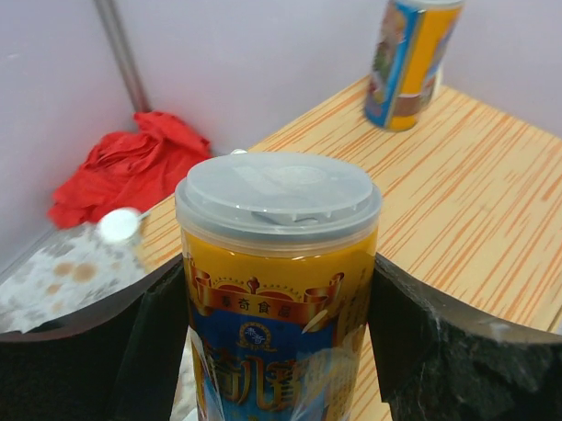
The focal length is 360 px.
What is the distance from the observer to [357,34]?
1.630 feet

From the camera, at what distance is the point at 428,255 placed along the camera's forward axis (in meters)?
0.30

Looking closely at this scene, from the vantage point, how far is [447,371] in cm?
6.9

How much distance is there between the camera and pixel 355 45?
0.51 metres

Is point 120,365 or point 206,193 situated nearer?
point 120,365

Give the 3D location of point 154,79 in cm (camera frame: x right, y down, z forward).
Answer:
(-27.1, -27.9, 76.4)

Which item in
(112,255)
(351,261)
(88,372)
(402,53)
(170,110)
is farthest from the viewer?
(170,110)

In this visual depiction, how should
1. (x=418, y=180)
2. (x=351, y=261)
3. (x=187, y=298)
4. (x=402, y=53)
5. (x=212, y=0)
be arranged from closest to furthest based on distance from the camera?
1. (x=351, y=261)
2. (x=187, y=298)
3. (x=402, y=53)
4. (x=418, y=180)
5. (x=212, y=0)

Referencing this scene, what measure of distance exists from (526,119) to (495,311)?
1.061ft

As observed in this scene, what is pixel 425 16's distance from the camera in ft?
0.99

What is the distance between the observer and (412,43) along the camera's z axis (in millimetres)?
322

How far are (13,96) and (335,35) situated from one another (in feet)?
1.72

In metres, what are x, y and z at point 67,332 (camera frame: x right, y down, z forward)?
(-0.039, 0.022, 0.065)

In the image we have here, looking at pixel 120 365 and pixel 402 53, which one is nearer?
pixel 120 365

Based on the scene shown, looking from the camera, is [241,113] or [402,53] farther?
[241,113]

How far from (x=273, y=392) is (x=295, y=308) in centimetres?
3.0

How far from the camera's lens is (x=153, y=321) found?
0.301ft

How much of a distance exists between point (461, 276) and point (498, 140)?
191mm

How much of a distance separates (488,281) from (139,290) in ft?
0.93

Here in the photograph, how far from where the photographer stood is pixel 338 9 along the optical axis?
484 mm

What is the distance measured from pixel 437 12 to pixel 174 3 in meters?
0.47

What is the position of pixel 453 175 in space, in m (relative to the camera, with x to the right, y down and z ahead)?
(0.175, -0.036, 0.362)

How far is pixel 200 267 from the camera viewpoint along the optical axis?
0.10 m
